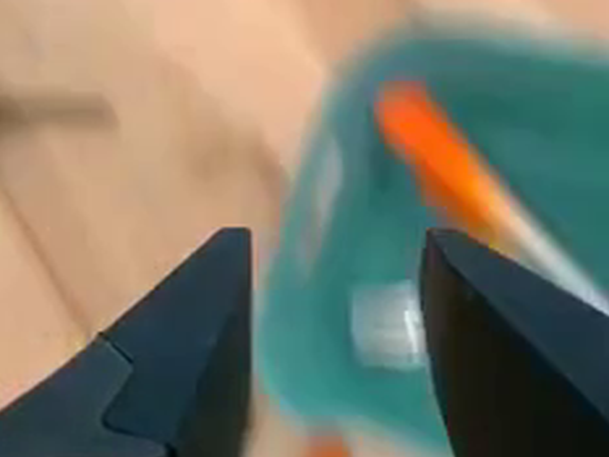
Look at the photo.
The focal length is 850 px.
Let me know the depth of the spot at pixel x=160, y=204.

40.3 centimeters

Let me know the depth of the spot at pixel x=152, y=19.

42.3 centimeters

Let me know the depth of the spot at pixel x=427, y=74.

31.8 centimeters

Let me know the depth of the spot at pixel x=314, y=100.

39.0 centimeters

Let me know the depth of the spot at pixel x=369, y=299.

35.9 centimeters

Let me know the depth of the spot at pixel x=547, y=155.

34.8 centimeters

